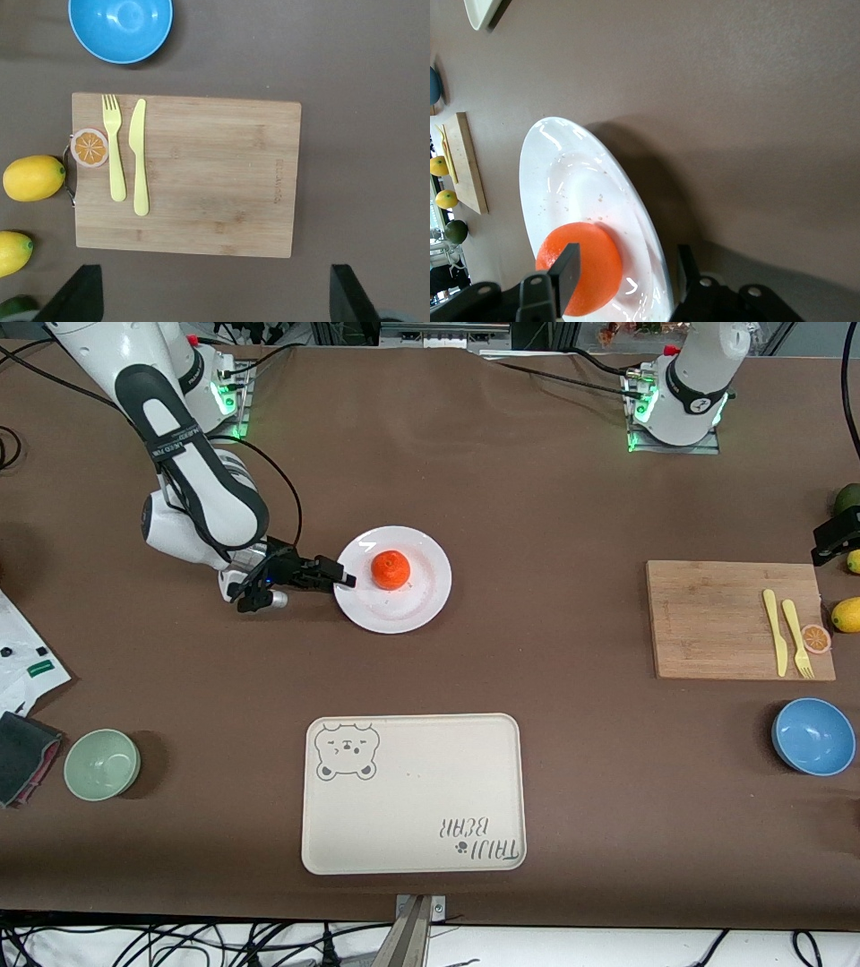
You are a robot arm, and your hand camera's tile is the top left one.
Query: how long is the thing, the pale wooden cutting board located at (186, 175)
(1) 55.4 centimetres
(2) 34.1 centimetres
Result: 2
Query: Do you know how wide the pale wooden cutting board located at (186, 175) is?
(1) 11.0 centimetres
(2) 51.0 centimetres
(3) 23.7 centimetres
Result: 3
